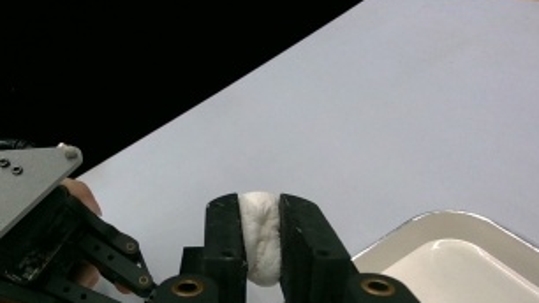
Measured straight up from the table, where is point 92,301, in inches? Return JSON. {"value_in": 3.1}
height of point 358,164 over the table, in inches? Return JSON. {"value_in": 0.0}
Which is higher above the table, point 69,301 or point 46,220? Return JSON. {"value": "point 46,220"}
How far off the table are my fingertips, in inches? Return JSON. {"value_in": 5.3}
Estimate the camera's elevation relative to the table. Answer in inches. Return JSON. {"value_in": 8.3}
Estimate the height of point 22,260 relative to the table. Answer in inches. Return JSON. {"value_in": 4.3}
